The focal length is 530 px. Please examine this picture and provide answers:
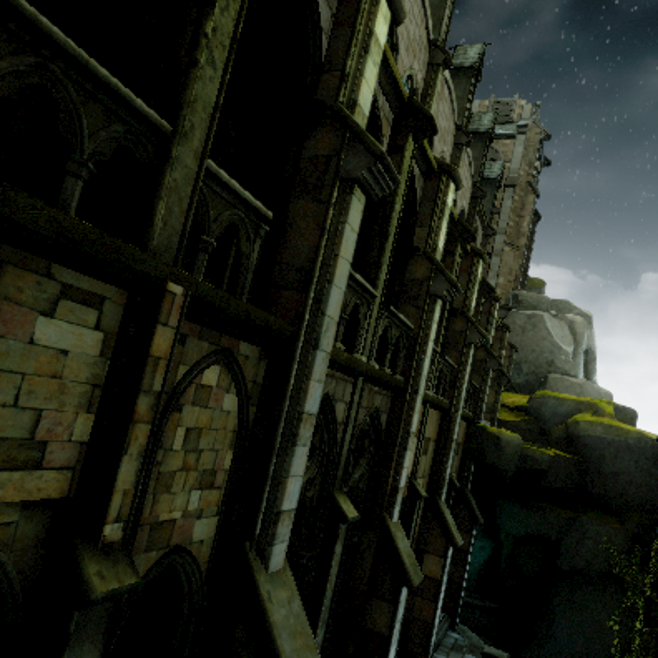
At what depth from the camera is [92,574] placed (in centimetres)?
424

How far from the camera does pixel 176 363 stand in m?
5.44

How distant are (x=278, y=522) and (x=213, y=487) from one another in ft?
3.52

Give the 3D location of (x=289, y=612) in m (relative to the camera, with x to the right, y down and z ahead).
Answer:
(-0.53, 3.70, 6.83)

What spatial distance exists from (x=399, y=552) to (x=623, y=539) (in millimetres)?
17181

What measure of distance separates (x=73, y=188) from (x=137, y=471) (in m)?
2.51

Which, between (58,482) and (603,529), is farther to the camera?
(603,529)

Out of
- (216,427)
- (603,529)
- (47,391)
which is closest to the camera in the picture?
(47,391)

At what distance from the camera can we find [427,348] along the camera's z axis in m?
12.8

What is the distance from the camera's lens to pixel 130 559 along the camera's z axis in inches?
185

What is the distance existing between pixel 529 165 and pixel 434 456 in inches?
1228

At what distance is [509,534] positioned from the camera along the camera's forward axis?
27588 mm

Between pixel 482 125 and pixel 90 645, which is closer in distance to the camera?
pixel 90 645

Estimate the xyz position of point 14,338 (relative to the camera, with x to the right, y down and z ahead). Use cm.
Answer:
(-229, 7, 373)

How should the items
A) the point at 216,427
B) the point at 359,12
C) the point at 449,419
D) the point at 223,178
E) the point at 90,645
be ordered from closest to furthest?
the point at 90,645
the point at 223,178
the point at 216,427
the point at 359,12
the point at 449,419

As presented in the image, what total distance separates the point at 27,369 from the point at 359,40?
6661 millimetres

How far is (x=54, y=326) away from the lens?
4.01m

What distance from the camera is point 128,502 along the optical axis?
4713mm

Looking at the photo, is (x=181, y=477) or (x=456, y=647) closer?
(x=181, y=477)

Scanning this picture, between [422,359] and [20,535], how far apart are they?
9.91m

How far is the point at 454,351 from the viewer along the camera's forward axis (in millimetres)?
18377

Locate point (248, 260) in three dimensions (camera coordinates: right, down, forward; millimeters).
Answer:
(-1011, -844, 6531)

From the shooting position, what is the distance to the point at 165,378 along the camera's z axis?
16.1ft
